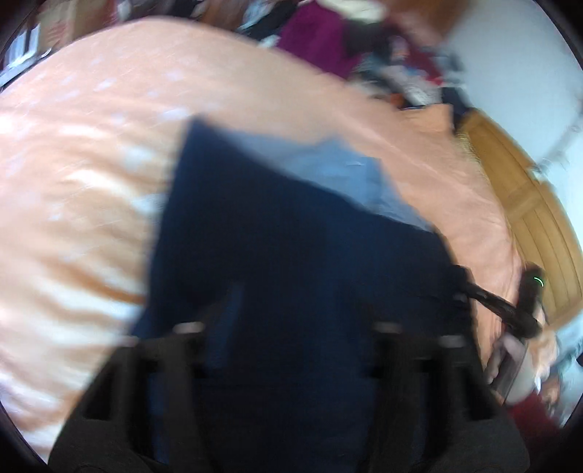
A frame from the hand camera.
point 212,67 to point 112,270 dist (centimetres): 40.8
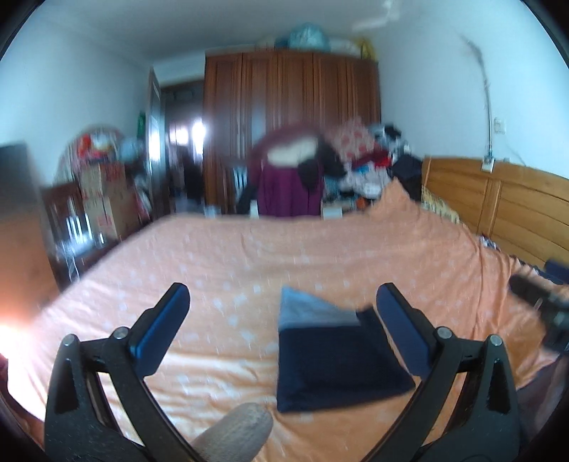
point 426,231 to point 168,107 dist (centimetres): 328.1
